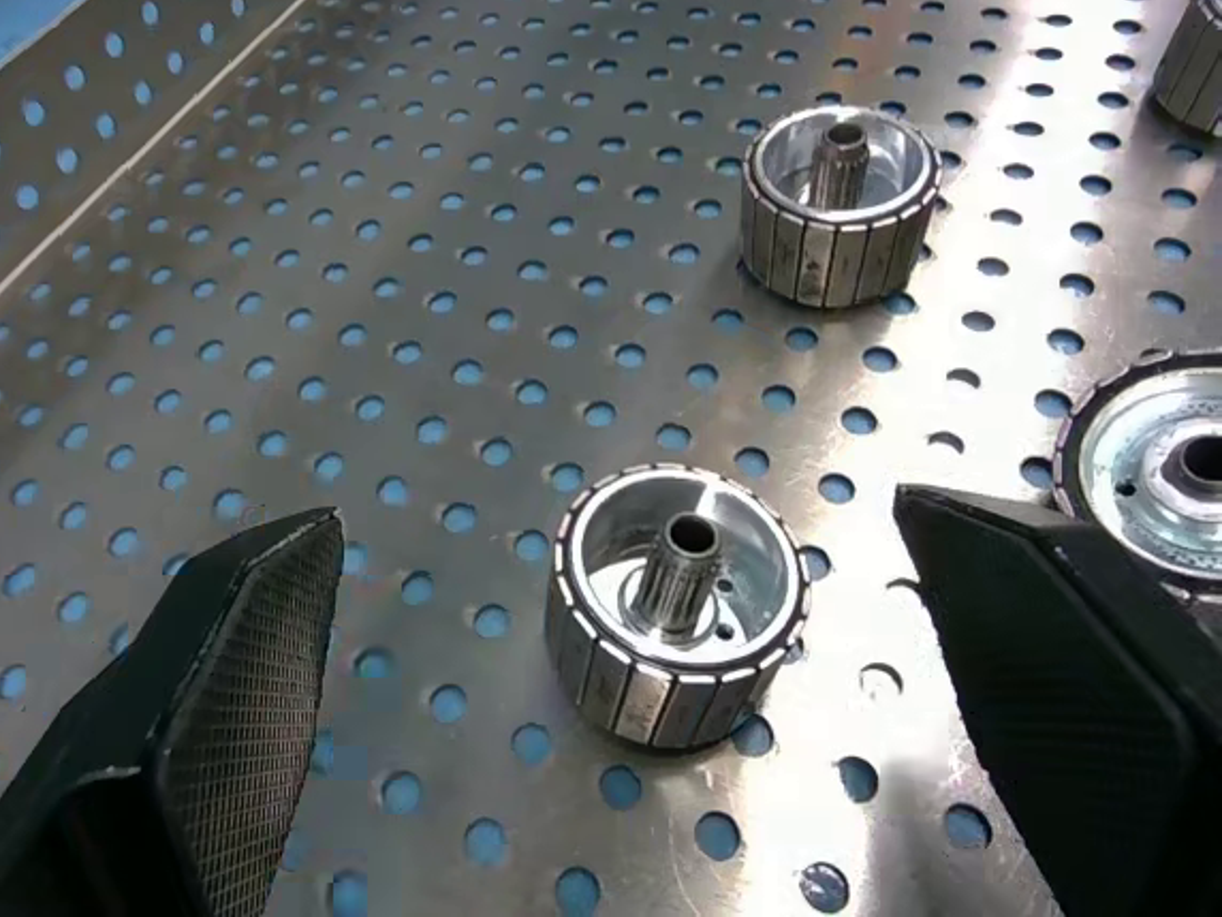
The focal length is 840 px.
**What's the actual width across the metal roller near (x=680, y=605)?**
Best guess: 3.6 cm.

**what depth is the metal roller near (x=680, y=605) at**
Estimated at 11.6 cm.

